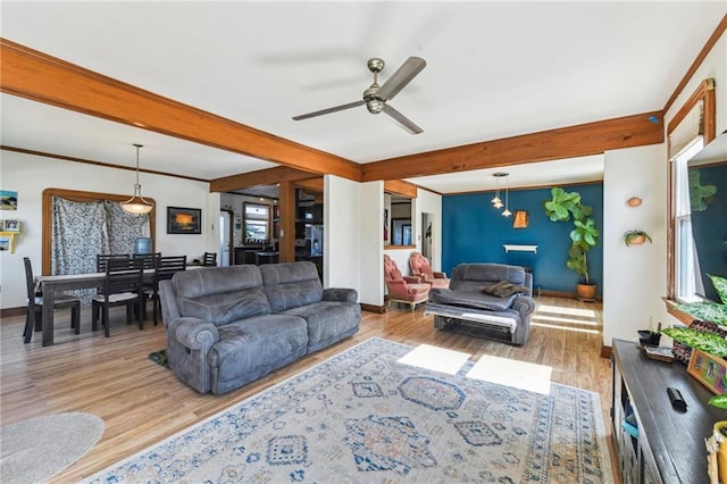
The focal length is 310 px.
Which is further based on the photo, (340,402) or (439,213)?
(439,213)

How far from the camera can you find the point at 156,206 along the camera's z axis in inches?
258

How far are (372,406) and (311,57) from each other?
8.73 ft

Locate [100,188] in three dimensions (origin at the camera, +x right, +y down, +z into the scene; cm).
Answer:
(-486, -100, 582)

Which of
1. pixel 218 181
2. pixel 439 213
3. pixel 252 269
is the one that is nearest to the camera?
pixel 252 269

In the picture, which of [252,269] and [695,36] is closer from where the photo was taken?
[695,36]

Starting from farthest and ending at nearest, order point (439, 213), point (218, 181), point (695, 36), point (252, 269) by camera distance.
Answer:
point (439, 213) > point (218, 181) > point (252, 269) > point (695, 36)

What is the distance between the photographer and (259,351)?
2.78 meters

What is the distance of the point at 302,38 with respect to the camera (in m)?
2.09

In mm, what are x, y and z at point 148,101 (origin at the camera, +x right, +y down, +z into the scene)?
(-1981, -1291, 2898)

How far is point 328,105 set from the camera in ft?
10.2

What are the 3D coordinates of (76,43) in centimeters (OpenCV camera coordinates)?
(-199, -137, 218)

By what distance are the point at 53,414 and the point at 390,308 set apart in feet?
14.9

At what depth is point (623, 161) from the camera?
135 inches

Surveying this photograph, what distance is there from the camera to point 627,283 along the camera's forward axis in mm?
3424

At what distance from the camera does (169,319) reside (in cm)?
297

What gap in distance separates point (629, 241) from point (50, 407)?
5.41 m

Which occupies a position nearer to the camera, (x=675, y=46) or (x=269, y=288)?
(x=675, y=46)

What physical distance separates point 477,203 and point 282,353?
6.73 meters

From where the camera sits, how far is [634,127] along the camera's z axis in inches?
132

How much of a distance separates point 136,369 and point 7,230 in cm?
407

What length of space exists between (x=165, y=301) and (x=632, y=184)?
4945mm

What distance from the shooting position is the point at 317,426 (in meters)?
2.17
